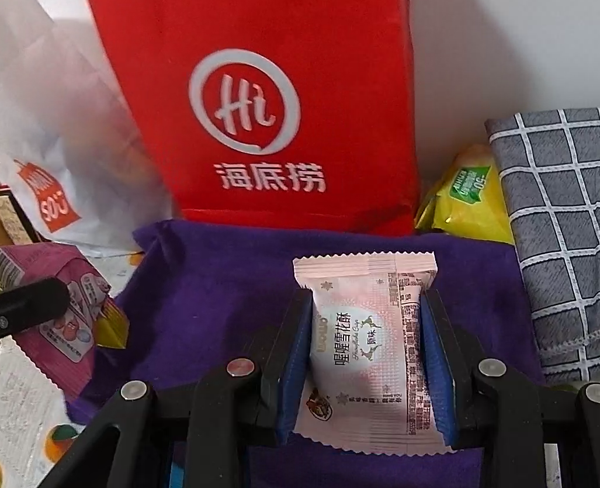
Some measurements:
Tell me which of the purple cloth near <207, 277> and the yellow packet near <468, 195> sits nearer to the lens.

The yellow packet is closest.

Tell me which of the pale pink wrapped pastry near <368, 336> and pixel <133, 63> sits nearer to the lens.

The pale pink wrapped pastry near <368, 336> is closest.

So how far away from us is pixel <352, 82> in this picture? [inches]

I'd say 8.0 in.

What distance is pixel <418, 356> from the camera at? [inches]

That's 3.9 in.

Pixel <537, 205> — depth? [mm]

230 mm.

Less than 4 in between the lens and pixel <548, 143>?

no

